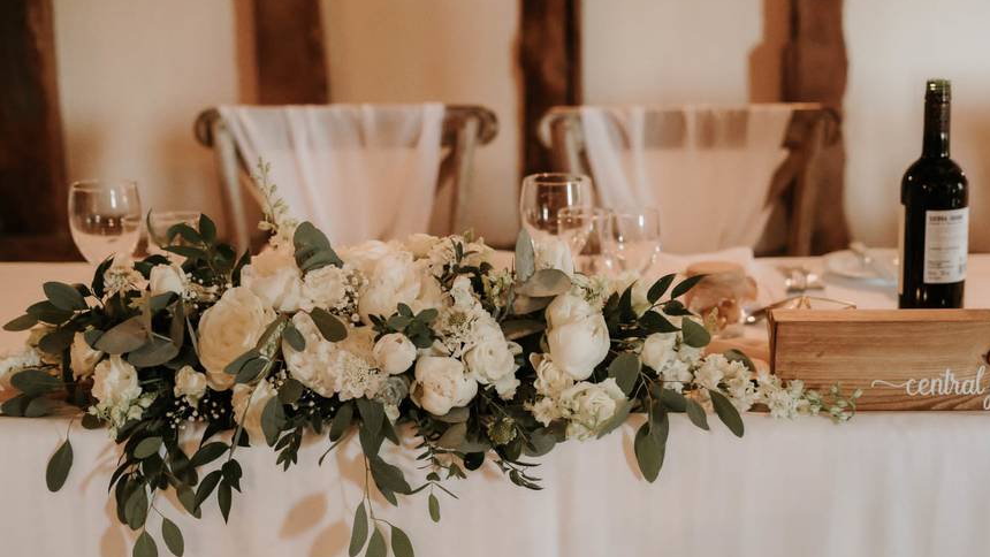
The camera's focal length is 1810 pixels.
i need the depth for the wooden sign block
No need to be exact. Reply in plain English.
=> Along the camera's viewing axis, the wooden sign block is 1.8 m out.
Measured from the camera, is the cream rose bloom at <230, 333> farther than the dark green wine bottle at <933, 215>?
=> No.
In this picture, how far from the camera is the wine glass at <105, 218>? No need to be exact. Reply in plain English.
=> The wine glass at <105, 218> sits 2.4 m from the camera.
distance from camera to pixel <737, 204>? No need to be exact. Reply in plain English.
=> The distance from the camera to pixel <737, 204> is 3.5 m.
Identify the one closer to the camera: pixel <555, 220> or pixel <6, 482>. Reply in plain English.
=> From the camera's viewpoint, the closer of pixel <555, 220> and pixel <6, 482> is pixel <6, 482>.
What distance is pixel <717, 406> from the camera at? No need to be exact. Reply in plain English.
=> In camera coordinates, pixel <717, 406> has a depth of 1.8 m.
